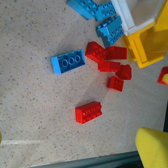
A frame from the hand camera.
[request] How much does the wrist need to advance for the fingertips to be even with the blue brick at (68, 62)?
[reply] The blue brick at (68, 62) is 171 mm ahead.
